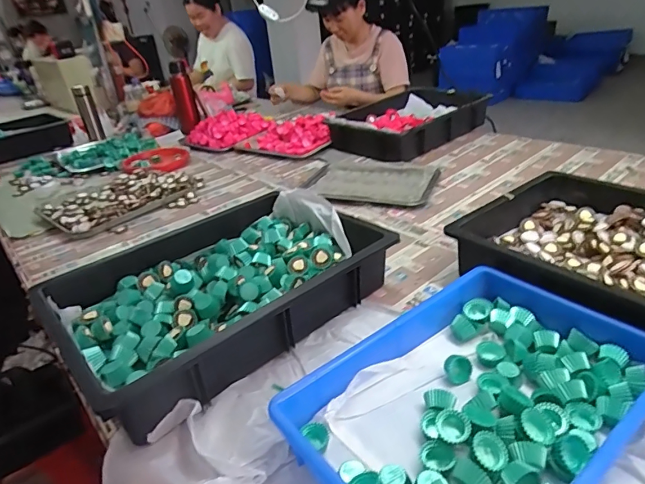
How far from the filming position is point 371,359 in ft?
1.663

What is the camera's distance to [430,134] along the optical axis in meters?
1.198

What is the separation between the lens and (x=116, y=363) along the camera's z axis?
1.634ft

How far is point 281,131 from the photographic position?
1.464 meters

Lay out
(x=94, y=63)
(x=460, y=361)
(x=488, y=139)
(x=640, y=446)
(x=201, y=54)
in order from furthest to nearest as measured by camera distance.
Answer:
(x=201, y=54), (x=94, y=63), (x=488, y=139), (x=460, y=361), (x=640, y=446)

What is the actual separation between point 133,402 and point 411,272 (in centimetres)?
45.9

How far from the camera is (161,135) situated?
69.06 inches

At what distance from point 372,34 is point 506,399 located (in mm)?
1495

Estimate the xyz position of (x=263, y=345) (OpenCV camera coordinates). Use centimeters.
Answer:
(-7.4, 13.0, 54.2)

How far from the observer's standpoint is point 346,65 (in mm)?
1728

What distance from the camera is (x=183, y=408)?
487 mm

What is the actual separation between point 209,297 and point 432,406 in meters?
0.316

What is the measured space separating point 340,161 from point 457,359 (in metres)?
0.800

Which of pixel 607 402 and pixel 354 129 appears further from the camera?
pixel 354 129

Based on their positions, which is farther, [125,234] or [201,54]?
[201,54]

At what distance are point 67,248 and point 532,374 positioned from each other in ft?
3.019

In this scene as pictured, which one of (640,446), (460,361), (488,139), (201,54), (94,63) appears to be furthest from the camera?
(201,54)

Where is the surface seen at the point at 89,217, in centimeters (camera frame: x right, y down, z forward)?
(-54.4, -5.7, 101.6)

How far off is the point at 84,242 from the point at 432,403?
0.832 m

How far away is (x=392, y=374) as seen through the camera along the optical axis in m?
0.525

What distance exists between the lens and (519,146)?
1.148 metres

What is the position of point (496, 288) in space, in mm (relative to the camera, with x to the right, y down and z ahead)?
(235, 63, 586)

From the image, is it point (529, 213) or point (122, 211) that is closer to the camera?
point (529, 213)
